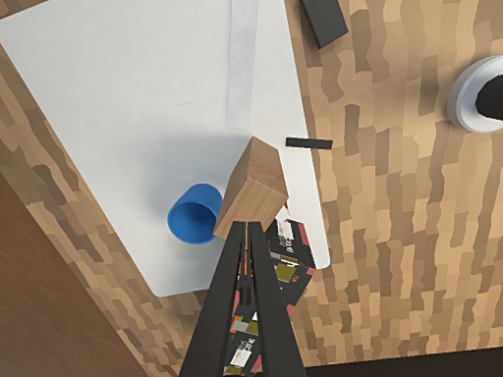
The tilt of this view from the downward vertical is 25°.
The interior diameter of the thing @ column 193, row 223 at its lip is 7 centimeters.
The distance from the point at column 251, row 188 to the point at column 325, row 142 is 18 centimeters.
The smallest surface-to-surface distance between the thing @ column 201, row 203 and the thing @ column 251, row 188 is 3 centimeters.
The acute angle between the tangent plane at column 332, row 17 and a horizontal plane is 0°.
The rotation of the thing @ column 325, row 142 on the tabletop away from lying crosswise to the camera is 4°.
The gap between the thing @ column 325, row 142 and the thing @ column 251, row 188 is 1 centimeter.
